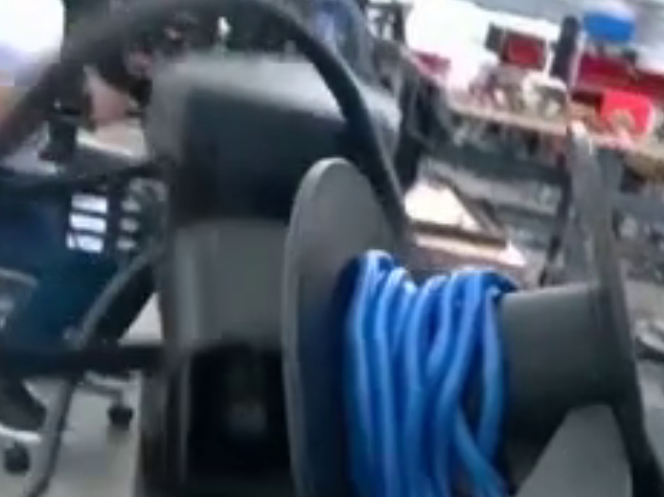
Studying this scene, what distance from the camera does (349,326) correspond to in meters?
0.126

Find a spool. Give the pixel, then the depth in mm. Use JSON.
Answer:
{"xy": [446, 409], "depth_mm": 115}

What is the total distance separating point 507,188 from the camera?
4652 mm

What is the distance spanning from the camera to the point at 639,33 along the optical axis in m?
4.989

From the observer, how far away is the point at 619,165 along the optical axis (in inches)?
169.37

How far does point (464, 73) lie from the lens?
4731 millimetres

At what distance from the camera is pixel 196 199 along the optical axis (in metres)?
0.246
